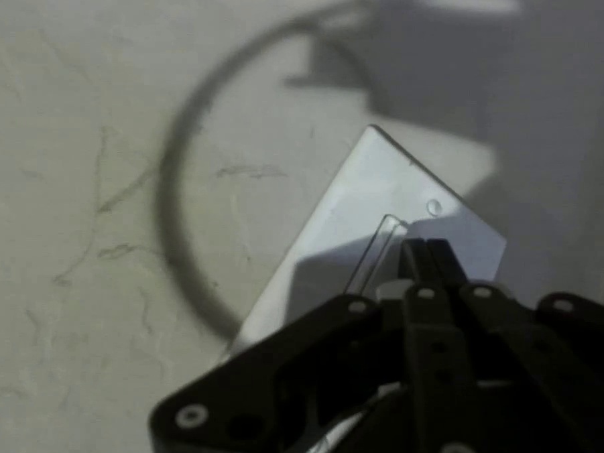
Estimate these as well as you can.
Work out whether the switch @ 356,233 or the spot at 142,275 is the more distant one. The switch @ 356,233
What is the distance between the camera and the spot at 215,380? Approx. 9.6 cm
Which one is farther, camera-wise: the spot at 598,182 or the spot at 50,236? The spot at 598,182
